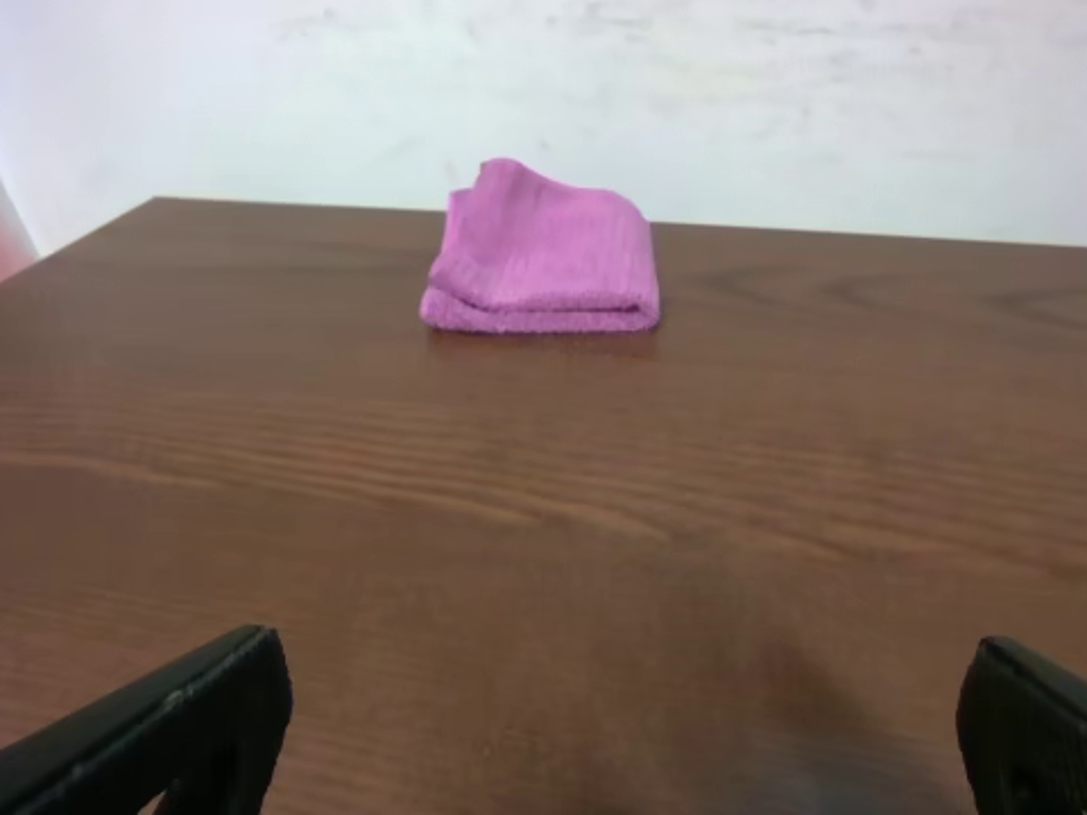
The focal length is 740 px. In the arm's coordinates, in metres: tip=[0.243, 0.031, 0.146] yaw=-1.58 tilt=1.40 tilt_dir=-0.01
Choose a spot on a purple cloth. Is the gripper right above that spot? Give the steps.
Purple cloth: pixel (546, 259)
Where the gripper would land: below the image
Offset right in the image ~ -0.051 m
Offset up in the image ~ 0.402 m
Image right, in the arm's axes = (cos(yaw), sin(yaw)) = (cos(-1.58), sin(-1.58)) = (-0.009, -1.000)
Image up, in the arm's axes = (-sin(yaw), cos(yaw)) = (1.000, -0.009)
Move = offset right * image right + offset up * image up = -0.051 * (-0.009, -1.000) + 0.402 * (1.000, -0.009) = (0.402, 0.047) m
New position = tip + move = (0.243, 0.031) + (0.402, 0.047) = (0.645, 0.078) m
Distance to move = sqrt(0.402**2 + 0.047**2) = 0.405 m
Lined up (within 0.02 m)? 0.405 >= 0.02, so no
